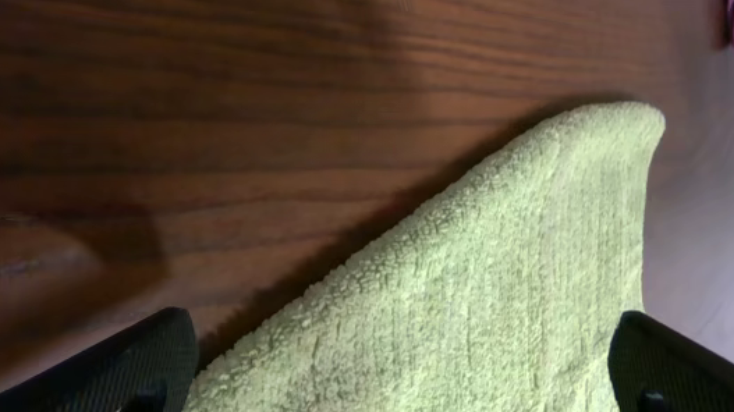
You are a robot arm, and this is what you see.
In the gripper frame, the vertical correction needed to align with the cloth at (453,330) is 0.059 metres down.
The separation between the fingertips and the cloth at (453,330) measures 0.086 metres.
